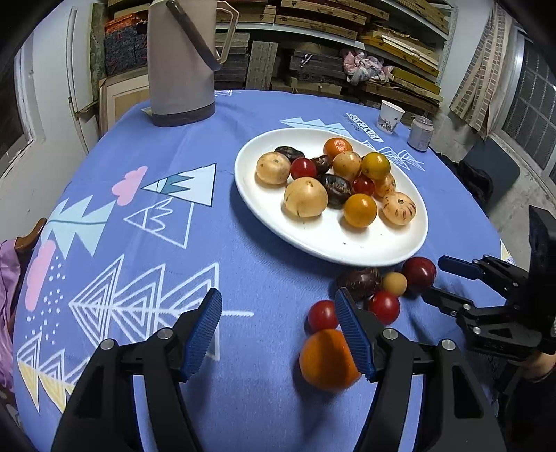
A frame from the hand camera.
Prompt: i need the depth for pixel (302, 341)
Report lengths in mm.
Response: Around 157 millimeters.

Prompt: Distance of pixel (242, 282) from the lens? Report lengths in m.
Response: It's 0.184 meters away.

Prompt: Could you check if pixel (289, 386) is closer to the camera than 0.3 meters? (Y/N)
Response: Y

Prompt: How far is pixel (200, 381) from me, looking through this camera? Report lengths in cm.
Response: Depth: 12.5 centimeters.

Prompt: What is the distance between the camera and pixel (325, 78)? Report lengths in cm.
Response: Around 110.5 centimeters.

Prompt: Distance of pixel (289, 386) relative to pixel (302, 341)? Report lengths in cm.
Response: About 3.9 centimeters apart.

